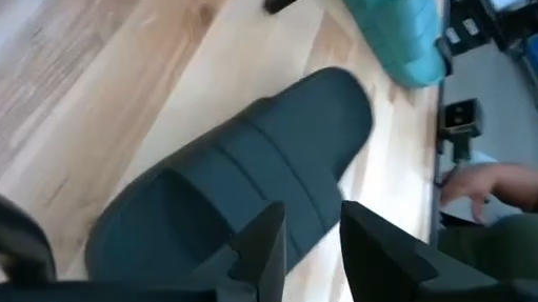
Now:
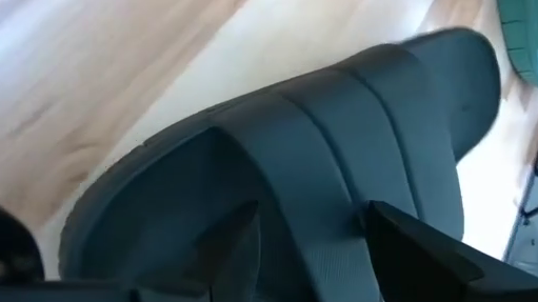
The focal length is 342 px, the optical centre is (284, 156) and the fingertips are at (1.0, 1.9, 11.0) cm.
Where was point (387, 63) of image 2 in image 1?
[266, 110]
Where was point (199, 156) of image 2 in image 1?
[161, 190]
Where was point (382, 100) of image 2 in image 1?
[268, 136]
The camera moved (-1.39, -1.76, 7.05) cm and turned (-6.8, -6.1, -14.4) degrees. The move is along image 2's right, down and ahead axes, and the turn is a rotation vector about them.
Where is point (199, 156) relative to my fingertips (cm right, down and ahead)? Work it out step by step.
Match in image 1: (161, 190)
Lens distortion: small
With the camera's turn undone = (161, 190) rotated by (6.8, 6.1, 14.4) degrees = (201, 123)
Parallax in y = 123 − 156 = -33 px
Pixels from centre = 123 − 156 = -33 px
Depth = (focal length × move down − pixels from centre × move ahead) / parallax = (342 × (-1.76) − (-33) × 7.05) / (-33) = (-601.92 − (-232.65)) / (-33) = -369.27 / (-33) = 11.2 cm
Right of the camera = (x − centre x) × depth / focal length = (199 − 284) × 11.2 / 342 = -2.8 cm
Down from the camera = (y − centre y) × depth / focal length = (156 − 156) × 11.2 / 342 = 0.0 cm
From the fingertips = (right, down, depth) − fingertips = (-2.8, 0.0, 11.2) − (1.0, 1.9, 11.0) = (-3.8, -1.9, 0.2) cm
Between the fingers? maybe
